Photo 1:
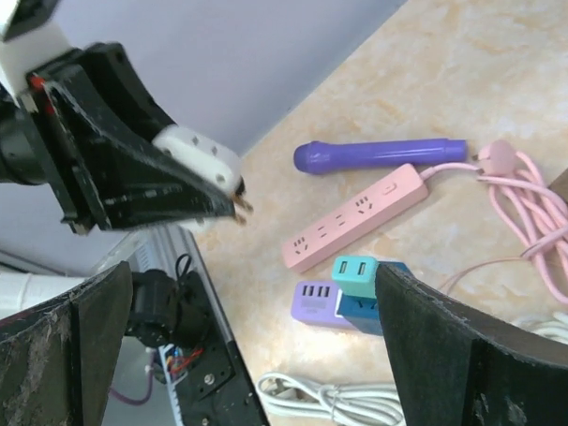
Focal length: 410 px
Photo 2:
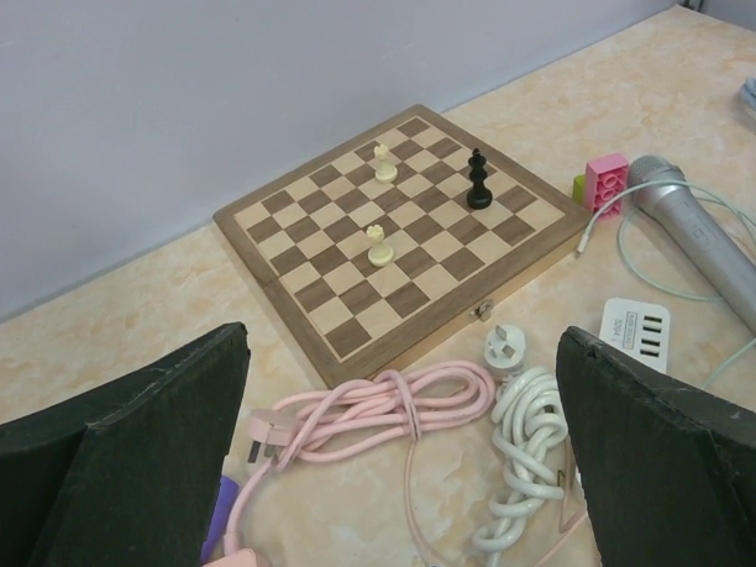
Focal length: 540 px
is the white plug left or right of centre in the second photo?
right
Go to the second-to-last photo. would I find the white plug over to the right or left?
left
